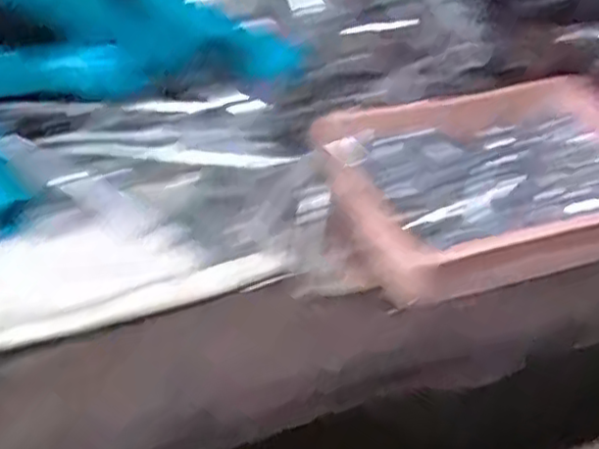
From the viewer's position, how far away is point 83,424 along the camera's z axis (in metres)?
0.364

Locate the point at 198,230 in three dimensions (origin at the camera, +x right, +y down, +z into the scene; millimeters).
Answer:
(-59, 4, 428)

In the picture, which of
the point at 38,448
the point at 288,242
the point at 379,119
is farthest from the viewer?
the point at 379,119

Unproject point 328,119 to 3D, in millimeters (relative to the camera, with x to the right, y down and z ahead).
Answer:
(19, -67, 461)

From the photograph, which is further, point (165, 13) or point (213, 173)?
point (165, 13)

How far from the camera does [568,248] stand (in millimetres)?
396

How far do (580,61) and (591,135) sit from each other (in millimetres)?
133

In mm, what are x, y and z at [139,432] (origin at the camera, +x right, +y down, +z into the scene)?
(-79, 104, 367)

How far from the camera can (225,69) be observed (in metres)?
0.495

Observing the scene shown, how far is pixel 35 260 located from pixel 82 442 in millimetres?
109

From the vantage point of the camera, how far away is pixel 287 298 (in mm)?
378

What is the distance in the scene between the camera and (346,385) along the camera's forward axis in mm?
368

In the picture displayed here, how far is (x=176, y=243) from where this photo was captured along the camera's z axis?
0.423 metres

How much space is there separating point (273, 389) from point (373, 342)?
0.184 feet

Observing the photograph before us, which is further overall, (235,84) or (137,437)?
(235,84)

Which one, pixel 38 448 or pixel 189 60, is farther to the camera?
pixel 189 60

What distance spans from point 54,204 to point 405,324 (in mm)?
211

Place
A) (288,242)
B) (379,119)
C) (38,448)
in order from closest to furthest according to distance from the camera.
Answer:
(38,448) → (288,242) → (379,119)

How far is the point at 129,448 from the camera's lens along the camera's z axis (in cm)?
36.4

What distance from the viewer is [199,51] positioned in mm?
499

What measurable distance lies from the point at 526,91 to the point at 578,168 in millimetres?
67

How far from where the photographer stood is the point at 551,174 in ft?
1.527

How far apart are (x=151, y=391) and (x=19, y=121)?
19.4 centimetres
